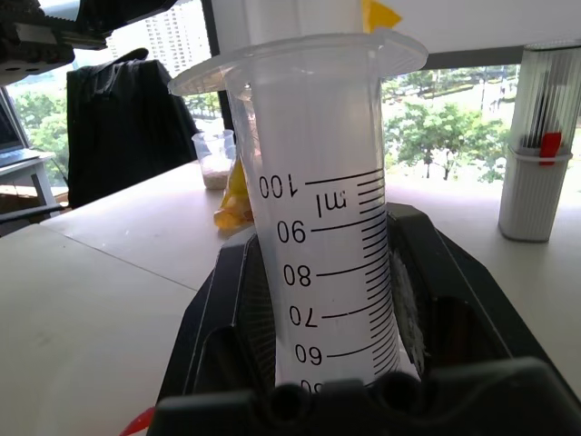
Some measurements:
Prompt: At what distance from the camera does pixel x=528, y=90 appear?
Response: 13.5 in.

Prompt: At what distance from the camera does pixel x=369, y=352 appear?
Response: 3.5 in.

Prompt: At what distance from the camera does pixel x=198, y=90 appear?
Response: 3.4 in.

